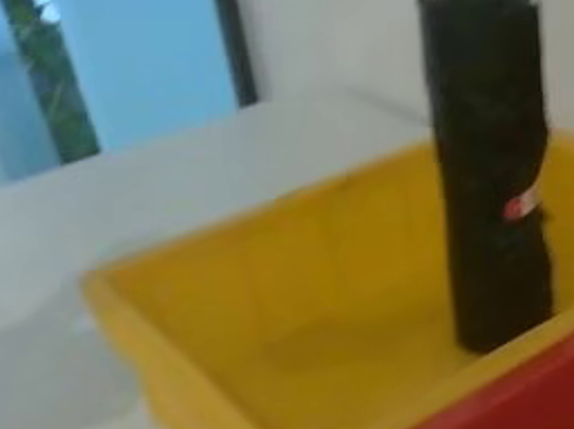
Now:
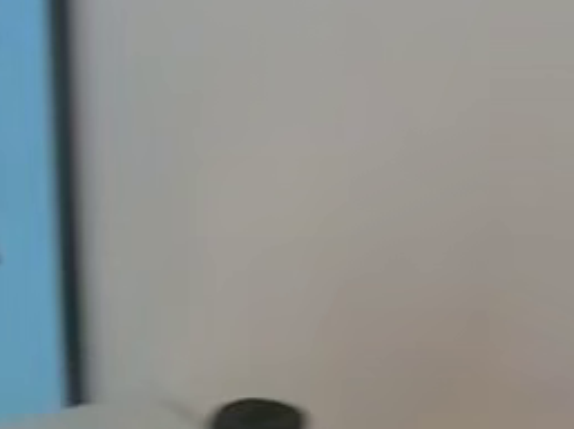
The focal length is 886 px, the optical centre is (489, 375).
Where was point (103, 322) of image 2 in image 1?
[263, 17]
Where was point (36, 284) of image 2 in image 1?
out of view
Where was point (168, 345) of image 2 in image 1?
[336, 20]
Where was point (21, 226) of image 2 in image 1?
out of view
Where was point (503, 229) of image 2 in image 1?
out of view
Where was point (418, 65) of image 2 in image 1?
out of view
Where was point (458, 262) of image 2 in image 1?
out of view
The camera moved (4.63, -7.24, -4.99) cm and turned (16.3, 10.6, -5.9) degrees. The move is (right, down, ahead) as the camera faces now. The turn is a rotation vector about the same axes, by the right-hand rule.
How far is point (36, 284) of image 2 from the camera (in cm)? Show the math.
Same point in image 1: out of view, so can't triangulate
Depth ~ 101.3 cm
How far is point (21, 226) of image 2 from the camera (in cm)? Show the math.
Same point in image 1: out of view, so can't triangulate
Depth ~ 101.7 cm
